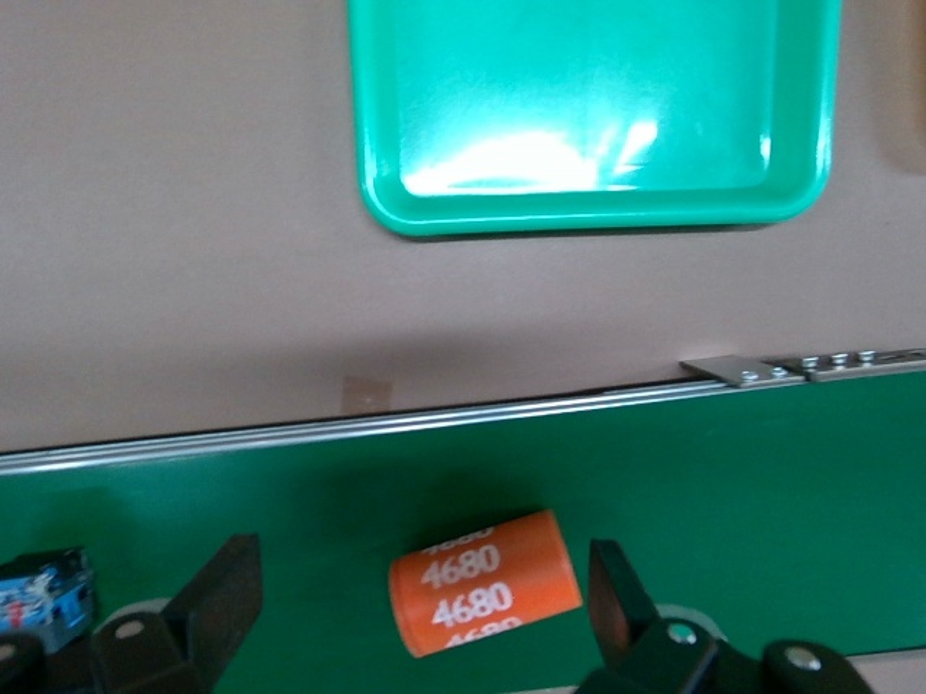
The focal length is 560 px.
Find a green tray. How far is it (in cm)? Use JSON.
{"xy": [512, 114], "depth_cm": 31.1}
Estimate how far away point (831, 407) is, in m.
0.273
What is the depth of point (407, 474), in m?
0.272
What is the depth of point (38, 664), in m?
0.100
